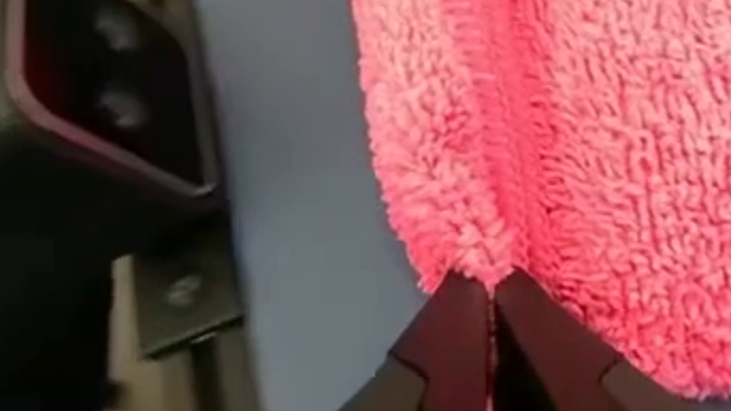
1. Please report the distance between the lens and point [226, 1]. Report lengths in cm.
16.6 centimetres
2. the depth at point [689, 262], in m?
0.104 metres
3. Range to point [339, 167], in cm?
13.8 centimetres
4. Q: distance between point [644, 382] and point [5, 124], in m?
0.092 metres
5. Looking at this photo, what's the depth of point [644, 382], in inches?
2.7 inches
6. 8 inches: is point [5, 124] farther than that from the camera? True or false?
false
